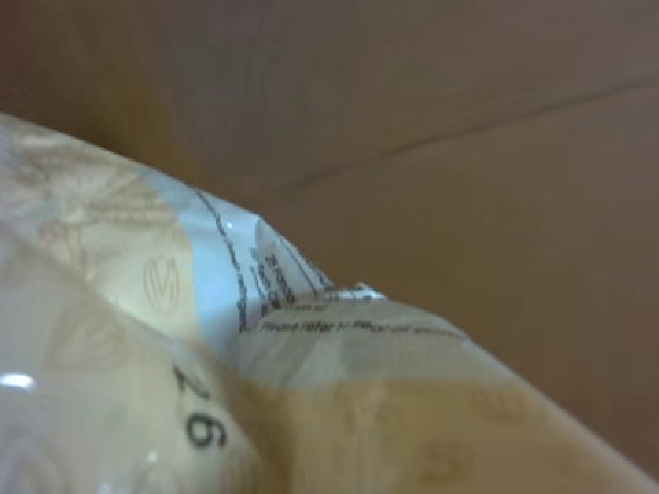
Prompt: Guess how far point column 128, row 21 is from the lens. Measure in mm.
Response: The depth is 220 mm.

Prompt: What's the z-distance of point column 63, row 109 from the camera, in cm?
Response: About 25.3 cm.

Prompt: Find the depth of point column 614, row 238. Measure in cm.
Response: It's 25.5 cm away.

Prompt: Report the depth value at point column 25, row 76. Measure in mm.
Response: Roughly 244 mm.

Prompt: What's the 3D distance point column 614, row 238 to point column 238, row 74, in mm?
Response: That's roughly 223 mm.

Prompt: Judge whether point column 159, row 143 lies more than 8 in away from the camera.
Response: Yes

